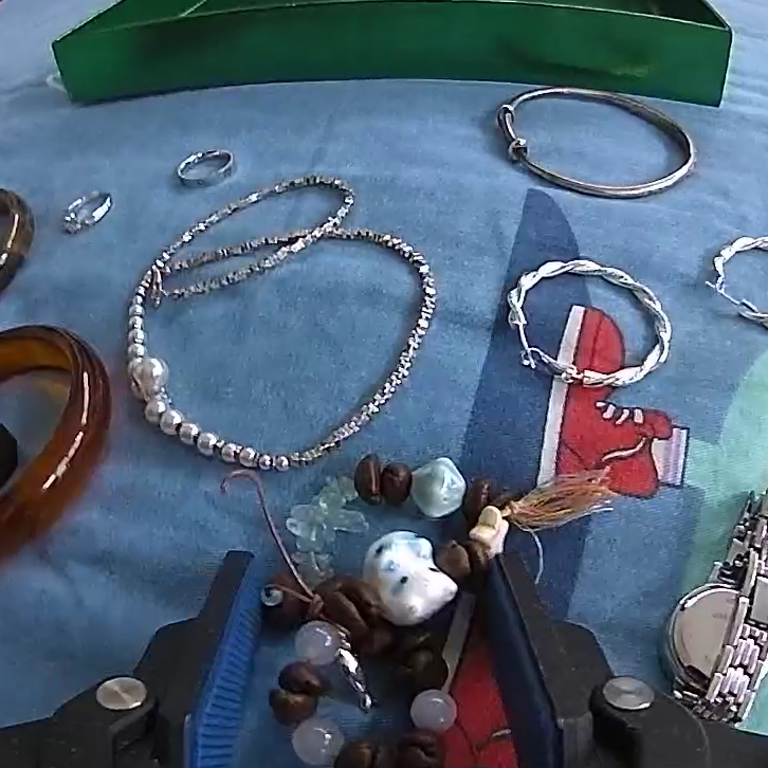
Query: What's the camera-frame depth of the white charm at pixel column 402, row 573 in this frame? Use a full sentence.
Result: Measured from the camera, the white charm at pixel column 402, row 573 is 106 millimetres away.
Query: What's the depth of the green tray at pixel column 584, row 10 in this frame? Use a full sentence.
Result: Measured from the camera, the green tray at pixel column 584, row 10 is 202 millimetres away.
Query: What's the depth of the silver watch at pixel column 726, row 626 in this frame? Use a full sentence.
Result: Measured from the camera, the silver watch at pixel column 726, row 626 is 102 millimetres away.
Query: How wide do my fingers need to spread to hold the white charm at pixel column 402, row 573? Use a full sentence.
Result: A gripper closing on the white charm at pixel column 402, row 573 needs an opening of about 11 millimetres.
